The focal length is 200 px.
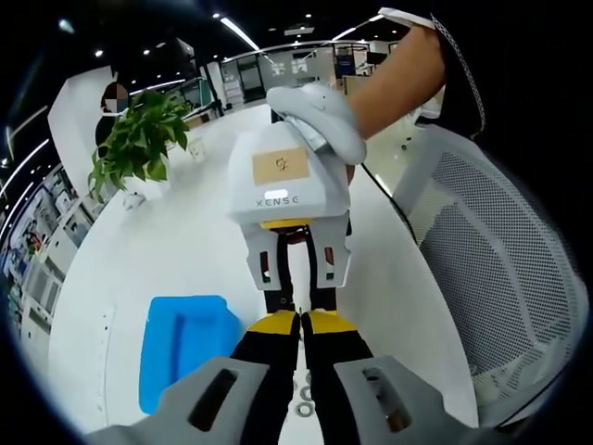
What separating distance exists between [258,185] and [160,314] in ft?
0.798

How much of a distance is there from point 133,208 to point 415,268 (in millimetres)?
826

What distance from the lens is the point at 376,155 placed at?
195.6cm

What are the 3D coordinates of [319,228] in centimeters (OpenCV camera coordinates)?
(1.5, 0.3, 14.6)

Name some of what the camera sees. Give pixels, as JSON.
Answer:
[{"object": "mesh chair", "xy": [500, 279]}]

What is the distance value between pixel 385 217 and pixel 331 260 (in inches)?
7.90

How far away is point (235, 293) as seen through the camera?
25.1cm

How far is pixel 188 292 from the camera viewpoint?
260mm

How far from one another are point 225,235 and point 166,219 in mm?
222

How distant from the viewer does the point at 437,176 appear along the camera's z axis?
248mm

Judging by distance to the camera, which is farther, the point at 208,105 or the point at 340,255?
the point at 208,105

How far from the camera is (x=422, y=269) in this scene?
226 millimetres

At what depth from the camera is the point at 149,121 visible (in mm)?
351

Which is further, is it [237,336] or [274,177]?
[237,336]

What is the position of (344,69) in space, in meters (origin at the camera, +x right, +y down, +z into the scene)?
(1.261, -4.303, 4.116)

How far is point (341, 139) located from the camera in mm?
83

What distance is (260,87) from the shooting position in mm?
4856

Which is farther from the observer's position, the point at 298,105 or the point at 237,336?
the point at 237,336
